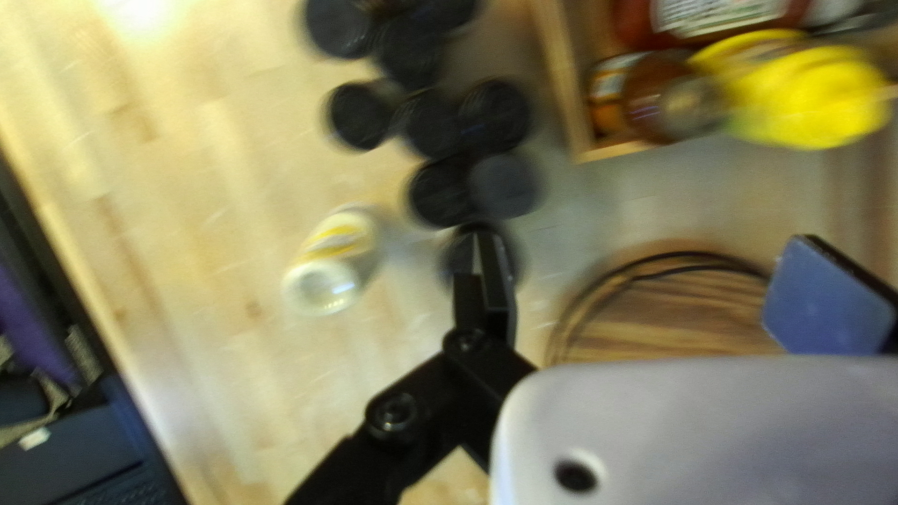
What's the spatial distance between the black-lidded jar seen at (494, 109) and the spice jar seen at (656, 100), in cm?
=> That's roughly 9.3 centimeters.
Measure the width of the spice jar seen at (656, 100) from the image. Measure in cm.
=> roughly 5.5 centimeters
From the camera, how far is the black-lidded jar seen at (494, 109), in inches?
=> 12.0 inches from the camera.
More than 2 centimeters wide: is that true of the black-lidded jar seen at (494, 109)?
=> yes
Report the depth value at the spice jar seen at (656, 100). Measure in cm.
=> I'd say 28.4 centimeters.
